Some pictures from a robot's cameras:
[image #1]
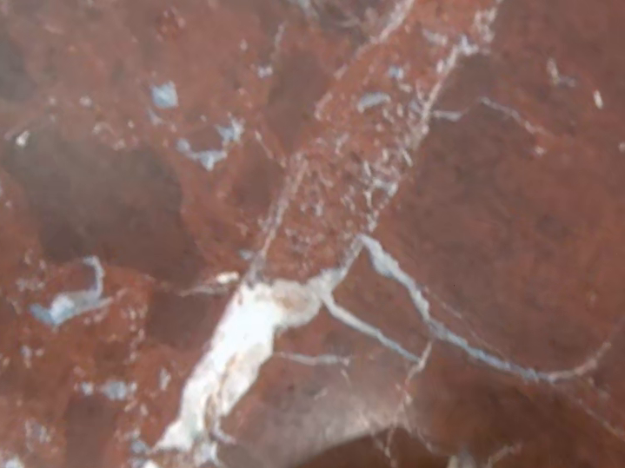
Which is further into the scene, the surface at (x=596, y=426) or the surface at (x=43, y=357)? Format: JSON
{"answer": "surface at (x=43, y=357)"}
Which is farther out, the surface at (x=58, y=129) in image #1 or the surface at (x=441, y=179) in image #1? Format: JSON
{"answer": "surface at (x=58, y=129) in image #1"}
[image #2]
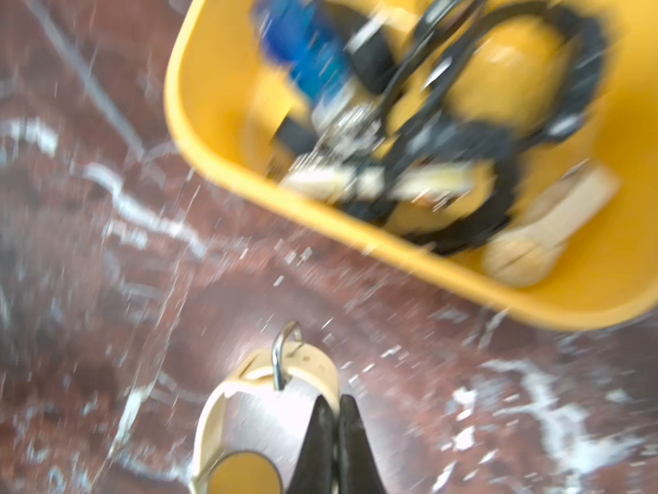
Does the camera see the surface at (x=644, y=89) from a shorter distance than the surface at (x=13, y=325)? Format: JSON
{"answer": true}
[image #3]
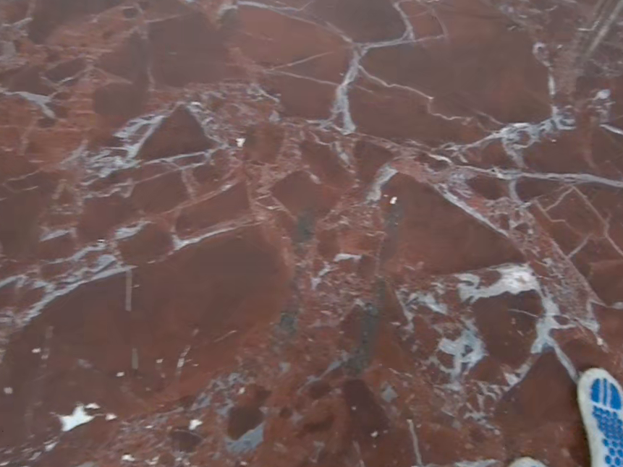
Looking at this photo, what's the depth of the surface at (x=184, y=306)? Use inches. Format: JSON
{"answer_in": 10.4}
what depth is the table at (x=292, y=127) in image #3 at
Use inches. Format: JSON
{"answer_in": 12.9}
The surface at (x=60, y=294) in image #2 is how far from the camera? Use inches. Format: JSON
{"answer_in": 8.2}
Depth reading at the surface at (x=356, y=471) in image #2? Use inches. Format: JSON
{"answer_in": 2.5}
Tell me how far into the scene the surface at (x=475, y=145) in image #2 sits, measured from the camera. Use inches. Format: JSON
{"answer_in": 4.9}
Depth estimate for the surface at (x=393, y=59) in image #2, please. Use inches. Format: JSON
{"answer_in": 6.6}
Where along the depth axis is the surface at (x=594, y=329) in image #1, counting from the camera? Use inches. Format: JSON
{"answer_in": 3.4}
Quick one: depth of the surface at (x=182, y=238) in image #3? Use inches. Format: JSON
{"answer_in": 11.1}
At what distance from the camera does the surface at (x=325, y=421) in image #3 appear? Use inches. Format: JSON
{"answer_in": 9.4}
